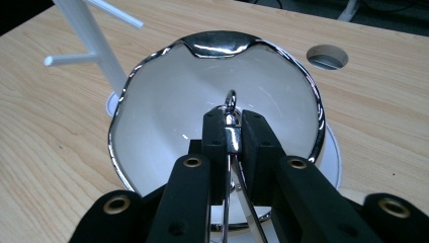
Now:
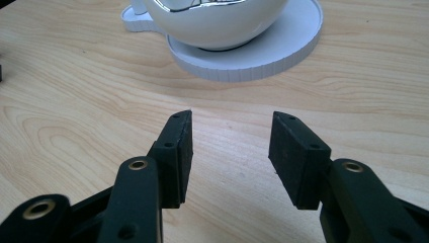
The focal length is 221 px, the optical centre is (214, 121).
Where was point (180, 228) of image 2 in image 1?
out of view
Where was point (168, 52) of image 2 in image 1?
hidden
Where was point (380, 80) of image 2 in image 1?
out of view
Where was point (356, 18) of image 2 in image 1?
[381, 163]
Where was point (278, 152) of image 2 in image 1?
on the gripper
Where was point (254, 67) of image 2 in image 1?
out of view
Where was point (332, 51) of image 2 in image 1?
hidden
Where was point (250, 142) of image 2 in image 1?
out of view
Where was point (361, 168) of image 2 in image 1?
on the gripper
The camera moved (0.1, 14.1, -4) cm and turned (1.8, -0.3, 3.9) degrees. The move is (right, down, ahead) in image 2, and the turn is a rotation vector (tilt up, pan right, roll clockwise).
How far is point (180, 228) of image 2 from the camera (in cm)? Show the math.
Match in image 1: out of view, so can't triangulate
Estimated depth ≈ 13.9 cm
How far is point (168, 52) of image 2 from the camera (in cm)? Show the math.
Match in image 1: hidden, so can't triangulate
Estimated depth ≈ 25.2 cm
